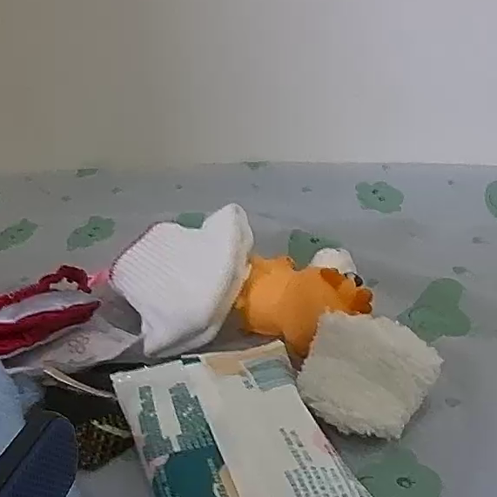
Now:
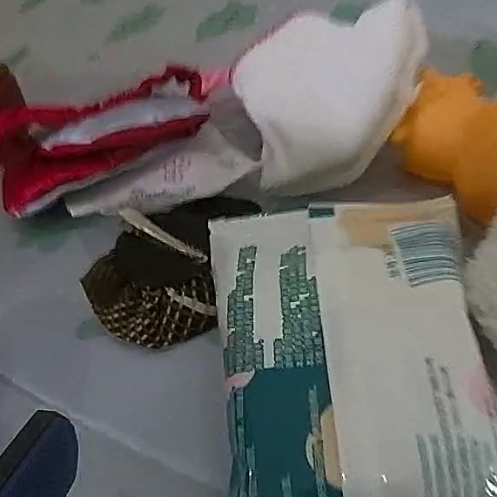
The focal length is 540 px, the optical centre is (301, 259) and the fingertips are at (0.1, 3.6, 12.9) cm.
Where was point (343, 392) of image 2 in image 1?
[231, 455]
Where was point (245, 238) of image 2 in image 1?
[141, 382]
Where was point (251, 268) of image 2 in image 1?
[150, 397]
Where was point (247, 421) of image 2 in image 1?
[170, 483]
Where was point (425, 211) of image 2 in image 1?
[263, 350]
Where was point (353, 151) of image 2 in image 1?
[208, 318]
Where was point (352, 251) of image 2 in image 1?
[219, 379]
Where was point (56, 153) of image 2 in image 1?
out of view
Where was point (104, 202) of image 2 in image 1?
[25, 368]
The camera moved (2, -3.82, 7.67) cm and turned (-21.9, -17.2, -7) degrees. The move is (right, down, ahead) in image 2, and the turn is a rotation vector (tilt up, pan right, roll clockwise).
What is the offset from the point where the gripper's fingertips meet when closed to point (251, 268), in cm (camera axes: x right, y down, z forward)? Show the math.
Same point in image 1: (150, 397)
Lens distortion: too large to triangulate
Depth ≈ 17.1 cm
Right of the camera = (x - centre x) * depth / focal length = (251 - 301) * 17.1 / 540 = -1.6 cm
Down from the camera = (y - centre y) * depth / focal length = (268 - 259) * 17.1 / 540 = 0.3 cm
Offset = (right, down, depth) - fingertips = (-1.6, 0.3, 17.1) - (0.1, 3.6, 12.9) = (-1.7, -3.3, 4.2) cm
Between the fingers? no
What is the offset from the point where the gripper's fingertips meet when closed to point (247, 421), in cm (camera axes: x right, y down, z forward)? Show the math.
Same point in image 1: (170, 483)
Lens distortion: too large to triangulate
Depth ≈ 13.6 cm
Right of the camera = (x - centre x) * depth / focal length = (247 - 301) * 13.6 / 540 = -1.4 cm
Down from the camera = (y - centre y) * depth / focal length = (421 - 259) * 13.6 / 540 = 4.1 cm
Offset = (right, down, depth) - fingertips = (-1.4, 4.1, 13.6) - (0.1, 3.6, 12.9) = (-1.5, 0.5, 0.7) cm
Between the fingers? maybe
